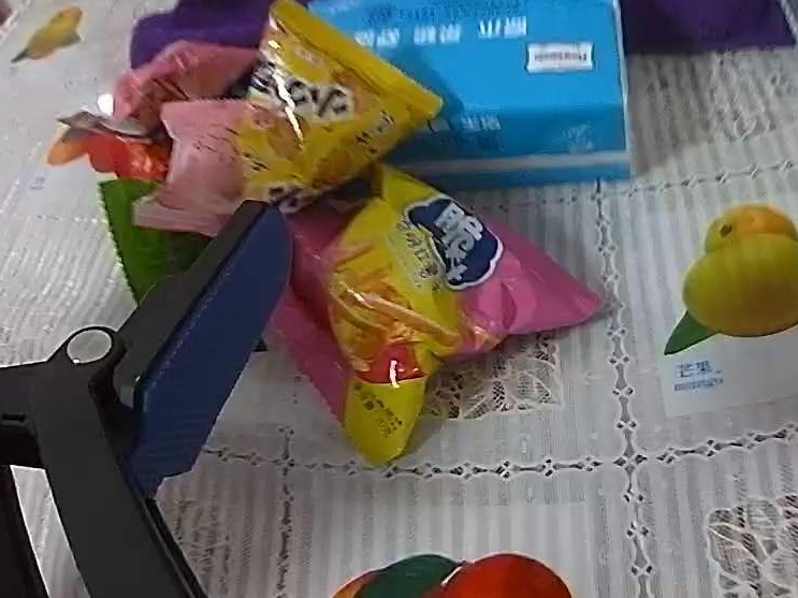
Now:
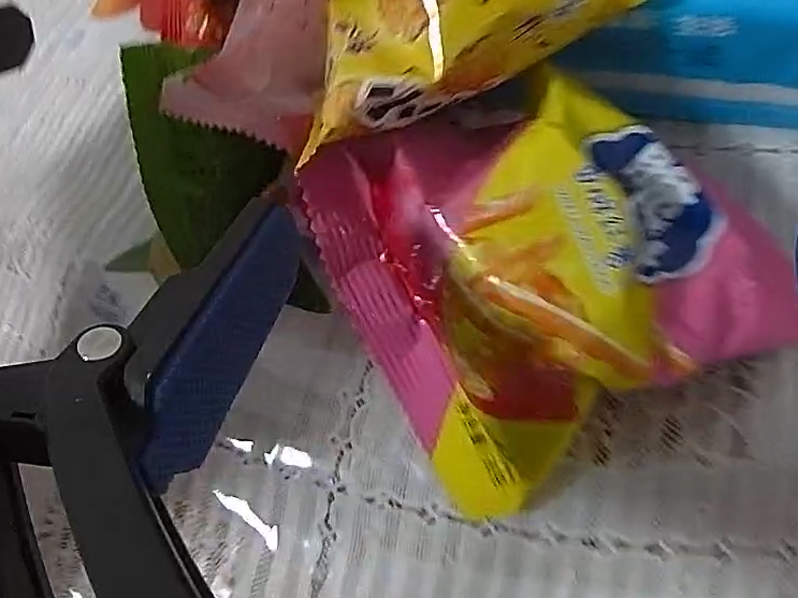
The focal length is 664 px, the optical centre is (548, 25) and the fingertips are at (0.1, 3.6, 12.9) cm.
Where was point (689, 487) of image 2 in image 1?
[517, 426]
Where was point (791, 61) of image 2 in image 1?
[548, 137]
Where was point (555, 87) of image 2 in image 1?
[386, 176]
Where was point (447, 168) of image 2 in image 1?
[322, 232]
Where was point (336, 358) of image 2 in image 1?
[276, 377]
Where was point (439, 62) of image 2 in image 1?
[309, 170]
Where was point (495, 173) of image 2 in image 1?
[349, 230]
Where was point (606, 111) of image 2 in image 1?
[419, 187]
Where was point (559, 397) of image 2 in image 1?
[406, 361]
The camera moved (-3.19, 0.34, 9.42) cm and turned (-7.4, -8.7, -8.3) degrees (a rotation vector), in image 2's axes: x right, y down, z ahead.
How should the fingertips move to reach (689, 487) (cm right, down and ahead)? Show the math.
Match in image 1: (517, 426)
Lens distortion: too large to triangulate
Depth by eye ≈ 13.3 cm
Right of the camera ≈ 3.5 cm
Down from the camera ≈ 11.5 cm
From the fingertips = (right, down, depth) - fingertips = (3.5, 11.5, 13.3) - (0.1, 3.6, 12.9) = (3.4, 7.9, 0.4) cm
Between the fingers? no
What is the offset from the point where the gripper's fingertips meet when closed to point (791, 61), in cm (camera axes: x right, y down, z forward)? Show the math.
Match in image 1: (548, 137)
Lens distortion: too large to triangulate
Depth by eye ≈ 17.6 cm
Right of the camera ≈ 6.8 cm
Down from the camera ≈ 1.0 cm
From the fingertips = (right, down, depth) - fingertips = (6.8, 1.0, 17.6) - (0.1, 3.6, 12.9) = (6.7, -2.6, 4.7) cm
Between the fingers? no
